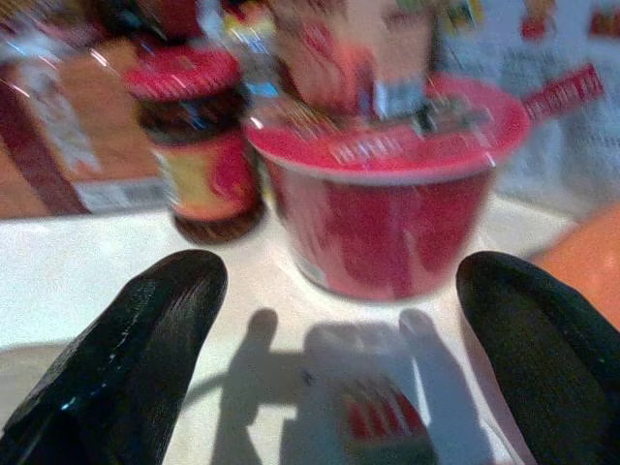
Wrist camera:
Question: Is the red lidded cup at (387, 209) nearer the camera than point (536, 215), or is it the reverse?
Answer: red lidded cup at (387, 209)

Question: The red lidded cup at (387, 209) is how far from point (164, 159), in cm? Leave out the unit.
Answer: 12.9

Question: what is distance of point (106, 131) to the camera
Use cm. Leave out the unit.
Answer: 24.4

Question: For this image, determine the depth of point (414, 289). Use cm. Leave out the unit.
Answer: 19.5

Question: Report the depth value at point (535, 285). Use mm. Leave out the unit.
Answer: 77

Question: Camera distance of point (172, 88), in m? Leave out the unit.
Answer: 0.191

